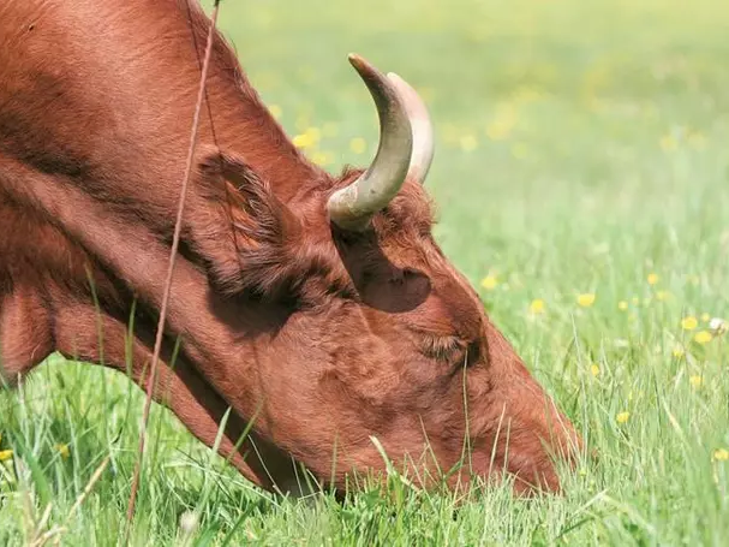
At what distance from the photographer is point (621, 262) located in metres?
12.8

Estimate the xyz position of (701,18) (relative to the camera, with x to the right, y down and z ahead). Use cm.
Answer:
(677, -511, 5246)

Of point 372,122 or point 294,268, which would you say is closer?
point 294,268

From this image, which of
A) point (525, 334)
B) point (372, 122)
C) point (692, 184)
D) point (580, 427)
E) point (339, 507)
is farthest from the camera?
point (372, 122)

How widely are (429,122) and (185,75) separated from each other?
2.78 ft

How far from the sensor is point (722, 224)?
14704 millimetres

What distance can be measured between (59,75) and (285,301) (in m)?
0.91

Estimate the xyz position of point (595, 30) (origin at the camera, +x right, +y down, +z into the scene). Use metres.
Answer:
(4.35, -4.58, 49.39)

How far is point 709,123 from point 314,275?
23638 mm

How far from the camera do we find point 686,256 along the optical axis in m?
12.7

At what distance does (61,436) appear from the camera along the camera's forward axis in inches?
347

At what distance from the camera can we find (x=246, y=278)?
7176 mm

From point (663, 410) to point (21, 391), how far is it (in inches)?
72.0

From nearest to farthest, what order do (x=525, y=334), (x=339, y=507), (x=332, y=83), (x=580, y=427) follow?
(x=339, y=507), (x=580, y=427), (x=525, y=334), (x=332, y=83)

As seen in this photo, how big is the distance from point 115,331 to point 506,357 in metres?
1.16

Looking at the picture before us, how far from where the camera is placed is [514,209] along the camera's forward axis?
18395 millimetres

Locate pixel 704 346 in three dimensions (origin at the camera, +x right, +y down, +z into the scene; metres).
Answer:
(1.28, 0.28, 9.85)

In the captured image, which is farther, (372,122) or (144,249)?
(372,122)

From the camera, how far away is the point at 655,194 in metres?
20.4

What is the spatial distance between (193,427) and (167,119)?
2.96 ft

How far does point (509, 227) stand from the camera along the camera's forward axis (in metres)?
16.3

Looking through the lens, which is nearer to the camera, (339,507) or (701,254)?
(339,507)

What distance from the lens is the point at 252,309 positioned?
7.34 metres
